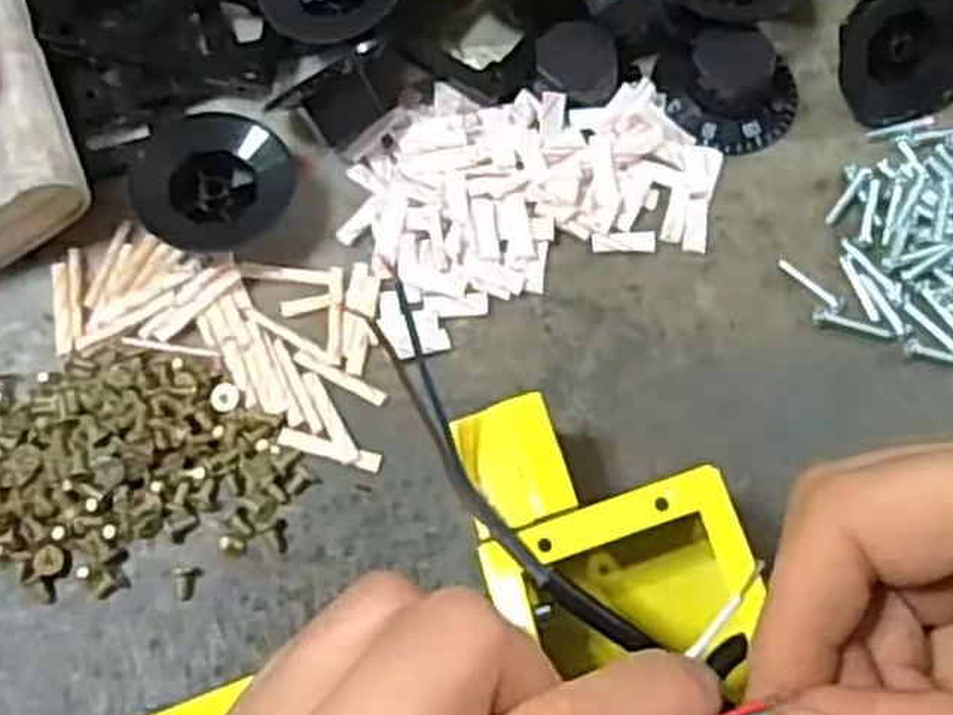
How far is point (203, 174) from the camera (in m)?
0.307
